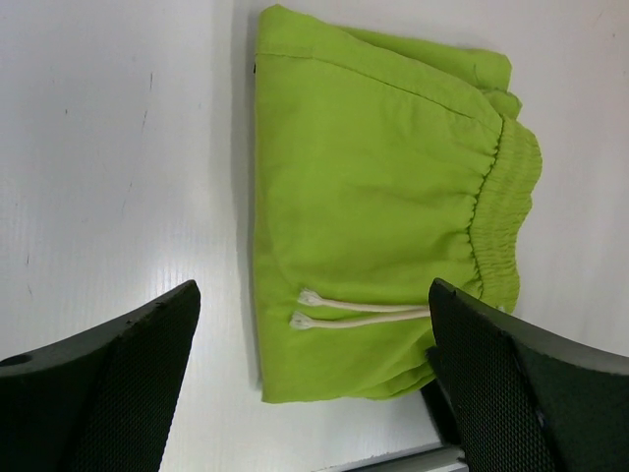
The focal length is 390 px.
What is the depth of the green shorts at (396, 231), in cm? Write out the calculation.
Real span ≈ 28.8 cm
Edge pixels: (395, 397), (398, 37)
Span in the image = √((398 - 395)² + (397 - 37)²) = 360 px
Distance = focal length · real span / span in the image = 390 · 28.8 / 360 = 31.2 cm
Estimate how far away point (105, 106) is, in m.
0.244
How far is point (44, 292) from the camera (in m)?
0.243
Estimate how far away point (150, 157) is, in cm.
25.8
